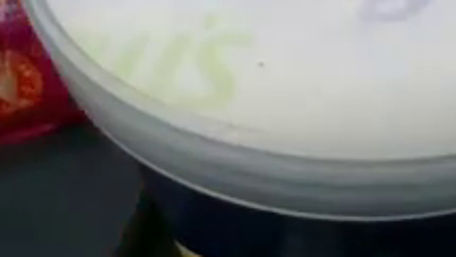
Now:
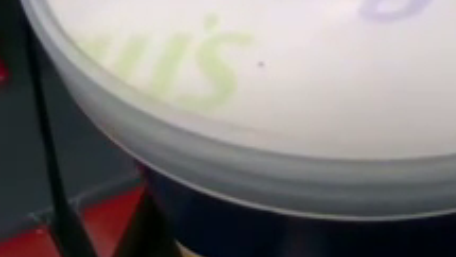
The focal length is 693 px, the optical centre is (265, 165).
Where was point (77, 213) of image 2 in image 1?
out of view
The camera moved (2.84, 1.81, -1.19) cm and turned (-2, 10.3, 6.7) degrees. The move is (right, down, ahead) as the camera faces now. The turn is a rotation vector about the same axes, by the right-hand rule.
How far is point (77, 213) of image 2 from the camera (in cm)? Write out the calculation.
In image 1: out of view, so can't triangulate
Depth by eye ≈ 37.3 cm
